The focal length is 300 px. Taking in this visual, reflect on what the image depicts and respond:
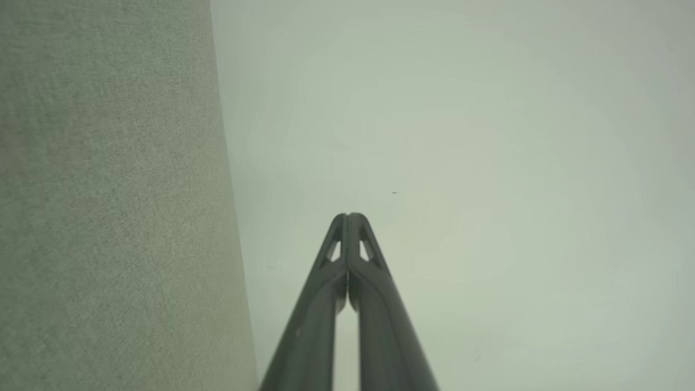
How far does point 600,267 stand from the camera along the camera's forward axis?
1.949 feet

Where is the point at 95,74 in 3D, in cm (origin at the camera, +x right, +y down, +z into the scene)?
(-12.3, -5.9, 14.0)

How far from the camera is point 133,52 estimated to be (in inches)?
6.52

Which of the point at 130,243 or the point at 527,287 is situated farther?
the point at 527,287

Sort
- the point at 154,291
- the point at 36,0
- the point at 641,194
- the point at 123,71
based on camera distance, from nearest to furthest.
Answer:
the point at 36,0 < the point at 123,71 < the point at 154,291 < the point at 641,194

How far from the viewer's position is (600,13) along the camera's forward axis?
419 millimetres

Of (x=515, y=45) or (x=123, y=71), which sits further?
(x=515, y=45)

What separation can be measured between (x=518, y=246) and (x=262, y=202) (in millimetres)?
500

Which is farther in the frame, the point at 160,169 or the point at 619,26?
the point at 619,26

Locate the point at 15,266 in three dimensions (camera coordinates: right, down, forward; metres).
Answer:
(-0.129, 0.028, 0.109)

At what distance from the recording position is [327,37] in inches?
17.66

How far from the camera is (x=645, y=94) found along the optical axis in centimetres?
46.1

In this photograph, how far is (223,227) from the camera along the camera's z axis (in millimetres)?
319

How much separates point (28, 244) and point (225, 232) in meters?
0.212

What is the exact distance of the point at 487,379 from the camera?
749 mm

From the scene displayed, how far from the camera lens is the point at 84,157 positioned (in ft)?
0.449

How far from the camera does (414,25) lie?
44.0 cm

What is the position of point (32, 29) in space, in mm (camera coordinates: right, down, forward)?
(-125, -66, 109)

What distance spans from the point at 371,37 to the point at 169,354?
0.454 m

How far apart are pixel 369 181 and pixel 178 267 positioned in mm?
369

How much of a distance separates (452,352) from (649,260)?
0.446 metres

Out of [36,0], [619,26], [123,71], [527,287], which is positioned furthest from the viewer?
[527,287]

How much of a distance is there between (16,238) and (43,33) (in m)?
0.084
